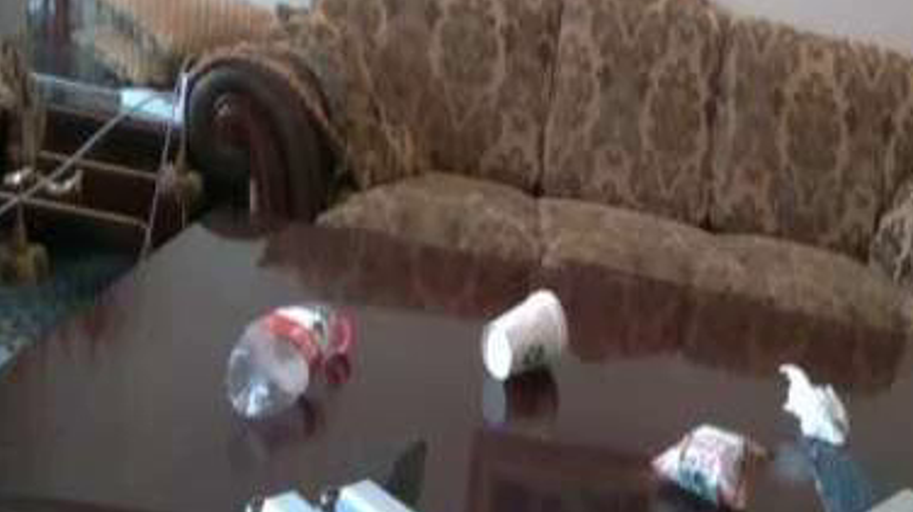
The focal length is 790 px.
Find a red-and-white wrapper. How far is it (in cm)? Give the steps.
Position in the image: (710, 462)
Opposite edges: (673, 446), (746, 477)
Span in pixels = sqrt((746 - 673)**2 + (477 - 446)**2) = 79 px
Actual span ~ 8.1 cm
Distance = focal length * actual span / span in pixels = 790 * 8.1 / 79 = 81.0 cm
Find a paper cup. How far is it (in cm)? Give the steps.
Position in the image: (525, 340)
Opposite edges: (485, 348), (565, 320)
Span in pixels = sqrt((565 - 485)**2 + (348 - 320)**2) = 85 px
Actual span ~ 10.9 cm
Distance = focal length * actual span / span in pixels = 790 * 10.9 / 85 = 101.3 cm
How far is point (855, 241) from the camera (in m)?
2.523
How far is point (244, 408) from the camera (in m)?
0.809
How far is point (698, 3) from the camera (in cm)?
256.5
